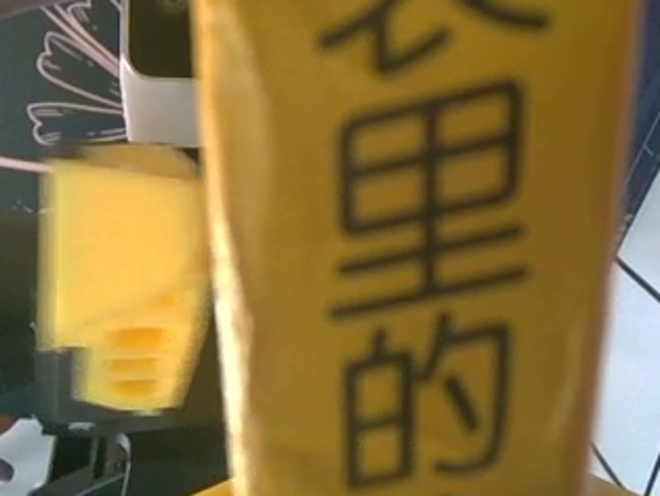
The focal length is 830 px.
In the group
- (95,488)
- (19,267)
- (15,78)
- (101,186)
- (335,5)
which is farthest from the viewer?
(15,78)

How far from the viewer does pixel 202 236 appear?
137 mm

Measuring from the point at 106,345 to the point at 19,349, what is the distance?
132mm

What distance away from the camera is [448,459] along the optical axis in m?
0.049

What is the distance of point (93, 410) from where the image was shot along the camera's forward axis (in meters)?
0.175

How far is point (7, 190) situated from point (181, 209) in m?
0.580

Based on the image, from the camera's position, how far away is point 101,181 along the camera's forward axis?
141 millimetres

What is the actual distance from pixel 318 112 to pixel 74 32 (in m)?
0.633

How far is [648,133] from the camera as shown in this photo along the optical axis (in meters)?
0.420

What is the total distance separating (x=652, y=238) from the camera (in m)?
0.425

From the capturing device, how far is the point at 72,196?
143 millimetres

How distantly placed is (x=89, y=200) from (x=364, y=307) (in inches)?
4.12

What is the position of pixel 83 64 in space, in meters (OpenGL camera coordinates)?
(-0.188, 0.141, -0.636)

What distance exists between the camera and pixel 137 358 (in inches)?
6.17

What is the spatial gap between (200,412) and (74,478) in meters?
0.136

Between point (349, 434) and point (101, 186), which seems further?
point (101, 186)

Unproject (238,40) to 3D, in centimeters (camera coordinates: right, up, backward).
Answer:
(-0.5, 1.1, -4.2)

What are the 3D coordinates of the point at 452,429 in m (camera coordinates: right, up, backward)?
(0.007, -0.011, -0.049)

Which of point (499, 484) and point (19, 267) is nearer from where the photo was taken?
point (499, 484)

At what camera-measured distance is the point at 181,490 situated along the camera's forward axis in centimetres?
30.1

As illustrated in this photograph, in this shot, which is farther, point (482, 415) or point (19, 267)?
point (19, 267)

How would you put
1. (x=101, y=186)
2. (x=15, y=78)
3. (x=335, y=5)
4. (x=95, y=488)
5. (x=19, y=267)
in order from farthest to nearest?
(x=15, y=78) > (x=95, y=488) > (x=19, y=267) > (x=101, y=186) > (x=335, y=5)
